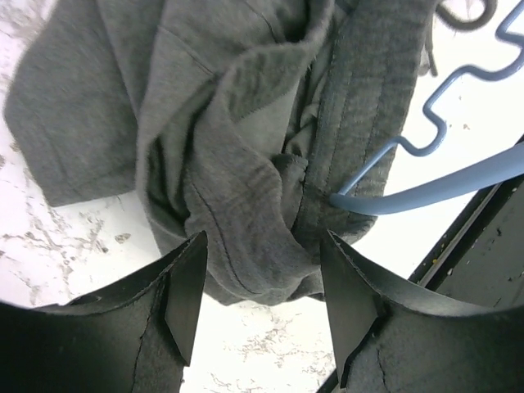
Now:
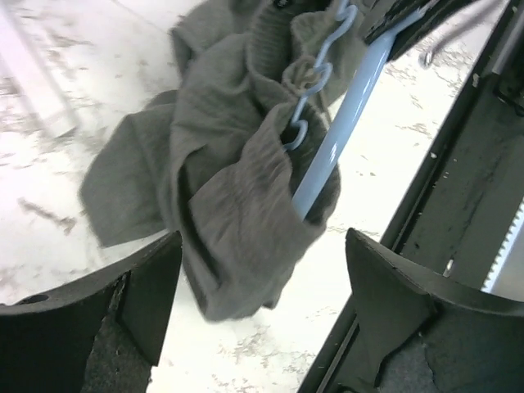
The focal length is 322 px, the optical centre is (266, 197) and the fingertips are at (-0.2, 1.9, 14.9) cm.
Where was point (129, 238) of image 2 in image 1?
[95, 195]
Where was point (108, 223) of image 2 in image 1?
[59, 170]
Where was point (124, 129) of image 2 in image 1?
[78, 4]
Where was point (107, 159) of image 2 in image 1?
[48, 57]
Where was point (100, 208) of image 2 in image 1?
[43, 144]
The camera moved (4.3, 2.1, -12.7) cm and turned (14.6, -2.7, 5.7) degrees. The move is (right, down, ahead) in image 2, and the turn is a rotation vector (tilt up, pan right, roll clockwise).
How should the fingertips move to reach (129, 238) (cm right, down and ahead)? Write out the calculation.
Same point in image 1: (95, 195)
Lens distortion: small
Corrected for the turn = (95, 195) rotated by (-14.6, 2.7, -5.7) degrees = (113, 294)
Parallax in y = 294 − 238 = 56 px
Pixels from centre = 294 − 197 = 97 px
Depth = (focal length × move down − pixels from centre × move ahead) / parallax = (322 × 2.1 − 97 × (-12.7)) / 56 = (676.2 − (-1231.9)) / 56 = 1908.1 / 56 = 34.1 cm
Right of the camera = (x − centre x) × depth / focal length = (129 − 266) × 34.1 / 322 = -14.5 cm
Down from the camera = (y − centre y) × depth / focal length = (238 − 197) × 34.1 / 322 = 4.3 cm
Offset = (right, down, depth) − fingertips = (-14.5, 4.3, 34.1) − (-0.2, 1.9, 14.9) = (-14.3, 2.4, 19.2) cm
Would the fingertips close on that exact spot? no
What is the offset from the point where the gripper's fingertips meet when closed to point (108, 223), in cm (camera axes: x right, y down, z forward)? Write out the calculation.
Same point in image 1: (59, 170)
Lens distortion: small
Corrected for the turn = (59, 170) rotated by (-14.6, 2.7, -5.7) degrees = (79, 272)
Parallax in y = 272 − 223 = 49 px
Pixels from centre = 272 − 197 = 75 px
Depth = (focal length × move down − pixels from centre × move ahead) / parallax = (322 × 2.1 − 75 × (-12.7)) / 49 = (676.2 − (-952.5)) / 49 = 1628.7 / 49 = 33.2 cm
Right of the camera ≈ -16.5 cm
Down from the camera ≈ 2.6 cm
Offset = (right, down, depth) − fingertips = (-16.5, 2.6, 33.2) − (-0.2, 1.9, 14.9) = (-16.3, 0.7, 18.3) cm
Would the fingertips close on that exact spot? no
